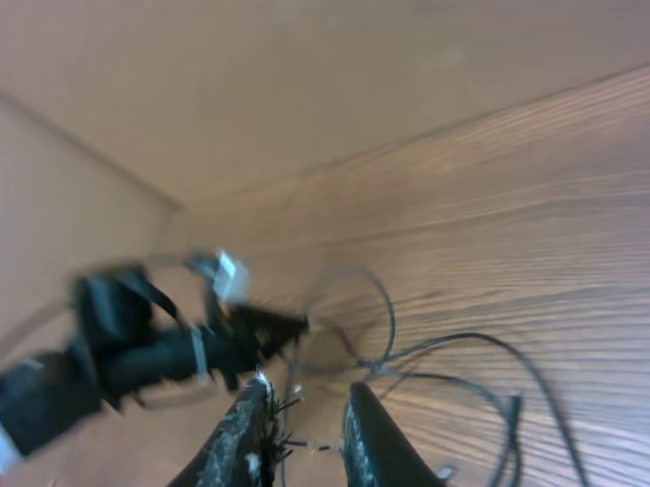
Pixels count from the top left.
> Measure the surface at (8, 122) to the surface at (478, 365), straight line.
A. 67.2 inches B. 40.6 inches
B
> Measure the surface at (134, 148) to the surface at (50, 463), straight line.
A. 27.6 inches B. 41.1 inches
A
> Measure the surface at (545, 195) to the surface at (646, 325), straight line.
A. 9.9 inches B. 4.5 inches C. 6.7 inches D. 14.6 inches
C
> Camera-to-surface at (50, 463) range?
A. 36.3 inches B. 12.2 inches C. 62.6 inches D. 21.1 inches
A
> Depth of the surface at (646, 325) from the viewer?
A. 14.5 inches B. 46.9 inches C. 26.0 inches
A
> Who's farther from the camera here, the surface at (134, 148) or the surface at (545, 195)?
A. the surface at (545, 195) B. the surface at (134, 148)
B
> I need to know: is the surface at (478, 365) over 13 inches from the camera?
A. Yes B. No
A
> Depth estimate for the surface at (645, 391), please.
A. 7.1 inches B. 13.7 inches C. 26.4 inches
B
